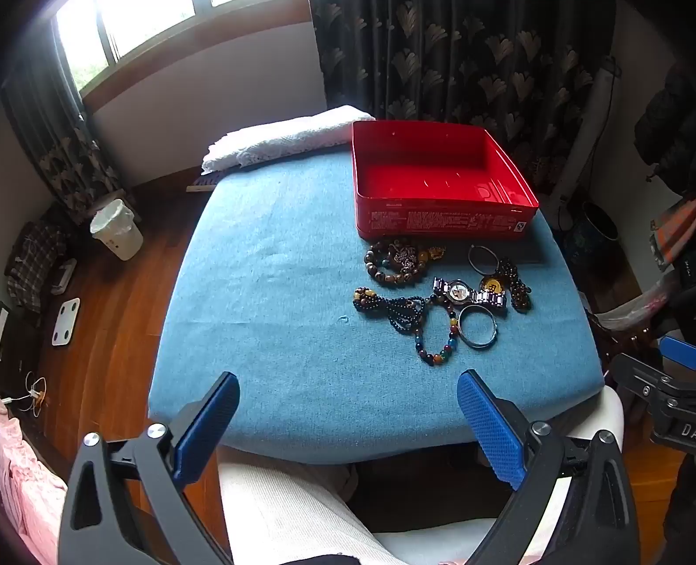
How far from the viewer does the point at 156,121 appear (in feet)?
2.932

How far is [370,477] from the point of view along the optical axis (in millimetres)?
554

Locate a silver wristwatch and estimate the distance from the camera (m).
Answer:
[469, 294], 0.280 m

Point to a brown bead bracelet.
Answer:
(394, 263)

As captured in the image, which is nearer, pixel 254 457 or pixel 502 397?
pixel 502 397

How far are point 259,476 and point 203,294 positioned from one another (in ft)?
0.758

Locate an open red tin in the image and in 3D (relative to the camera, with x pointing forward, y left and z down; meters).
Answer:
[436, 189], at (0.391, -0.138, -0.147)

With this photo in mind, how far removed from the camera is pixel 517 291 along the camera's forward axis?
27.3 centimetres

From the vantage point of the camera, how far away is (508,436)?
61 millimetres

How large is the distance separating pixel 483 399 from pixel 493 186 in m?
0.426

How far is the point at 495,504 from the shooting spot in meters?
0.468

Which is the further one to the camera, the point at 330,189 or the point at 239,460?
the point at 330,189

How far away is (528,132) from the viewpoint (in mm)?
875

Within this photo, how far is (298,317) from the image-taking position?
0.286m

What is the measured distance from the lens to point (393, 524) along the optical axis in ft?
1.548

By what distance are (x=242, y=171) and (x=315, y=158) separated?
14.3 centimetres

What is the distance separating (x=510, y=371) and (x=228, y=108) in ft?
4.269

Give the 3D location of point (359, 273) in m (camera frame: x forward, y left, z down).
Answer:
(0.312, -0.014, -0.010)

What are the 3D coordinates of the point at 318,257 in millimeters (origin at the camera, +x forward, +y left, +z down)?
(327, 36, -30)

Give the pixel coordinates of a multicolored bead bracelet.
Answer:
(440, 343)

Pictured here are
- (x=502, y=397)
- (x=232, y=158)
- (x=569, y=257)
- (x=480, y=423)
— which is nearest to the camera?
(x=480, y=423)

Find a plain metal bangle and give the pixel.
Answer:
(479, 327)
